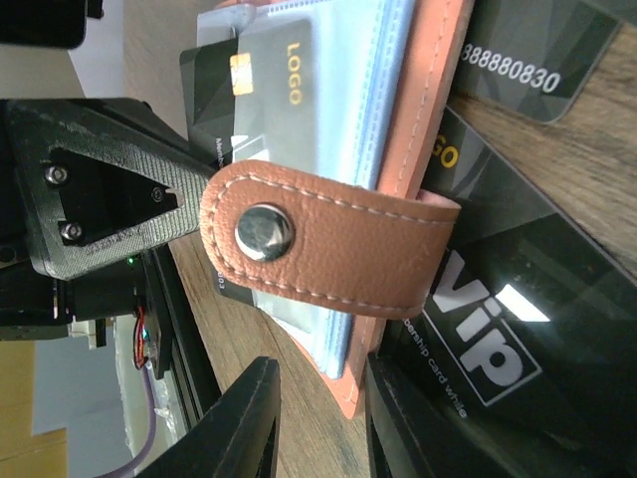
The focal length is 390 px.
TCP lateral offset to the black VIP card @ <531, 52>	right: 3.3 cm
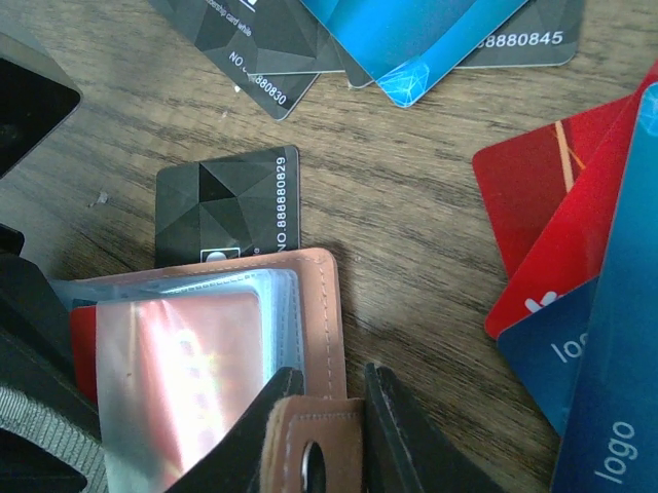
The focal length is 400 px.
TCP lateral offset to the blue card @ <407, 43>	right: 1.8 cm
